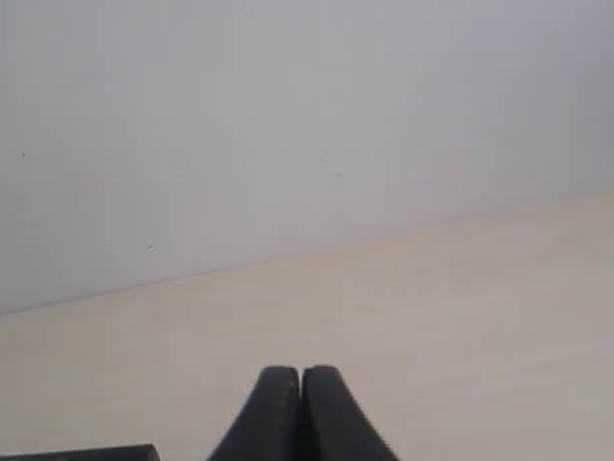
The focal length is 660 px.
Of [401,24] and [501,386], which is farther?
[401,24]

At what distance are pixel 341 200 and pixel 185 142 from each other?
0.171 metres

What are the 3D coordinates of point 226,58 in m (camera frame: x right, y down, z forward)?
(-0.074, -0.158, 0.610)

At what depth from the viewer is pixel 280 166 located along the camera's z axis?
664mm

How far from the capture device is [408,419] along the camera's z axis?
17.51 inches

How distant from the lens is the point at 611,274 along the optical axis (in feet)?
1.882

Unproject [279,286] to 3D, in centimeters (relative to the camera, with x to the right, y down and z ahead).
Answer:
(-2.7, 5.4, 64.3)

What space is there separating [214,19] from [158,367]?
0.308 meters

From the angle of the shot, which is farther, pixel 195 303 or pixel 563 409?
pixel 195 303

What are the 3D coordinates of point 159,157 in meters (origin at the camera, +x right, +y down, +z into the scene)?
(-0.142, -0.071, 0.639)

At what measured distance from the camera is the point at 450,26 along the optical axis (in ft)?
2.069

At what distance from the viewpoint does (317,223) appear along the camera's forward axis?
2.292 feet

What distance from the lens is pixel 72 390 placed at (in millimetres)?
536

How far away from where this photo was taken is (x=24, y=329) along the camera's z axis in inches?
25.21

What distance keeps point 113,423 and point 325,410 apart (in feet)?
1.418

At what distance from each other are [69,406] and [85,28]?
0.319m

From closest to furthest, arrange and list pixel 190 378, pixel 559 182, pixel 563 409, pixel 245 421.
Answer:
pixel 245 421 < pixel 563 409 < pixel 190 378 < pixel 559 182

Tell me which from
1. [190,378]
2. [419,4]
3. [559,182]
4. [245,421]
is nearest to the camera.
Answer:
[245,421]

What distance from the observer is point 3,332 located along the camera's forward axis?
25.33 inches

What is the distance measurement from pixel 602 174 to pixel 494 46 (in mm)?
199

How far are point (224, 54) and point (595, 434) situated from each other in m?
0.429

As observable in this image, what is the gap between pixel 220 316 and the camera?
60.9cm
